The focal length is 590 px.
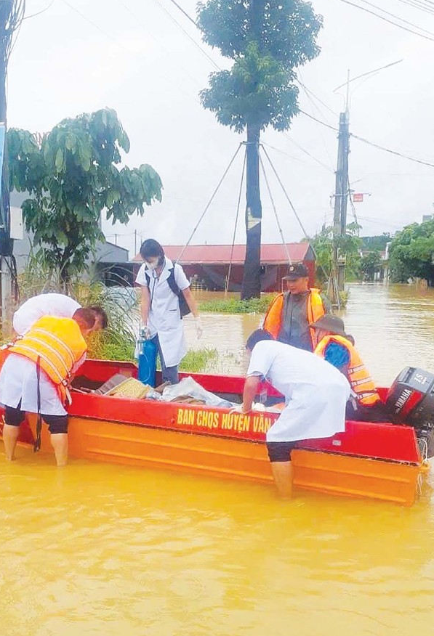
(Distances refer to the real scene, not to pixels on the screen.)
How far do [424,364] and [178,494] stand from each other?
21.0 ft

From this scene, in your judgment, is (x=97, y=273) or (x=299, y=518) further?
(x=97, y=273)

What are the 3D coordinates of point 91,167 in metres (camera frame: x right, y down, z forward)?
(-1.58, -1.90, 7.49)

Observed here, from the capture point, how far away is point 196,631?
110 inches

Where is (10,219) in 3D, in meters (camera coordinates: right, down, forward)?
(-2.62, -1.25, 7.51)

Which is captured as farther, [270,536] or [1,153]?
[1,153]

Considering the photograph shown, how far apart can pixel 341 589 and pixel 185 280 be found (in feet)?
11.5

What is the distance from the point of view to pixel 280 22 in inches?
758

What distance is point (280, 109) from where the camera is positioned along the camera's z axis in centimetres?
1924

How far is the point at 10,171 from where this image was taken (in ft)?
24.8

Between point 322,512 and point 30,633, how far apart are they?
6.90 ft

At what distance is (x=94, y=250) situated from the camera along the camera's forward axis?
328 inches

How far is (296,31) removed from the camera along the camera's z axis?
19214 millimetres

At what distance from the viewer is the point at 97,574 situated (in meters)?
3.27

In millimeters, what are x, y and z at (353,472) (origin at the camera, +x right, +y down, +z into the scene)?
(972, 1099, 4230)

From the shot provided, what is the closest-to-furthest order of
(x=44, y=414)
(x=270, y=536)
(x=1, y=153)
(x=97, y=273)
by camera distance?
(x=270, y=536), (x=44, y=414), (x=1, y=153), (x=97, y=273)

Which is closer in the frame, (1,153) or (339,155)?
(1,153)

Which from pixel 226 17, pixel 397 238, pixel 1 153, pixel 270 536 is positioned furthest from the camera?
pixel 397 238

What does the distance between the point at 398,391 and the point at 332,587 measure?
158 centimetres

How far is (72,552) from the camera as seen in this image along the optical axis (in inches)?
138

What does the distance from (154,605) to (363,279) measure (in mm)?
62008

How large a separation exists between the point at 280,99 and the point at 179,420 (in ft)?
54.3

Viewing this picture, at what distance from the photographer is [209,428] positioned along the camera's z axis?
454cm
